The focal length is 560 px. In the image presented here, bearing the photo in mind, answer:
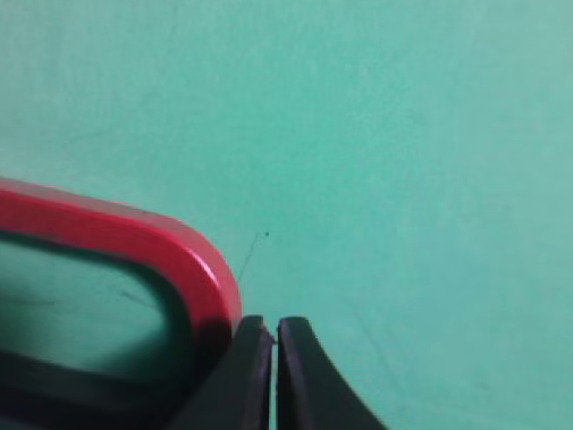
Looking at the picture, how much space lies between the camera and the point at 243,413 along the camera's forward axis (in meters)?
0.079

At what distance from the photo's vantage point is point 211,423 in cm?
7.6

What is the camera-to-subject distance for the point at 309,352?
9.9 centimetres

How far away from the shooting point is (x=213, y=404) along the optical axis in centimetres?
8.1

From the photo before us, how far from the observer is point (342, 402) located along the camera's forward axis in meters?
0.083

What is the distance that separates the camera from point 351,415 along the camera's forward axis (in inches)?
3.15
